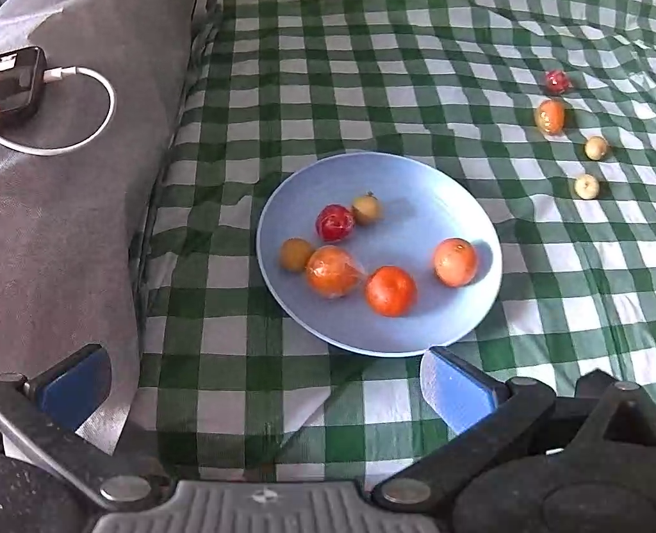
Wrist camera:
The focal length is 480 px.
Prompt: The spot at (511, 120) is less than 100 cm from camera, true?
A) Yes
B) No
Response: A

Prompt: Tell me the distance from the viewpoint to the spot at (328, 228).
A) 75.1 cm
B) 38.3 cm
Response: B

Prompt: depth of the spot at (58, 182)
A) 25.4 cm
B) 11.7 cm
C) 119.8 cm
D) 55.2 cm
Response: A

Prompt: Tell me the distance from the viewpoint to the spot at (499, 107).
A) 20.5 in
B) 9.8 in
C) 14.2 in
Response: A

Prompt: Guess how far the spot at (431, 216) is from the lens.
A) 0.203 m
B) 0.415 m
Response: B

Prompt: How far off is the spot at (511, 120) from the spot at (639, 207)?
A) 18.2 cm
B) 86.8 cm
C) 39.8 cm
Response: A

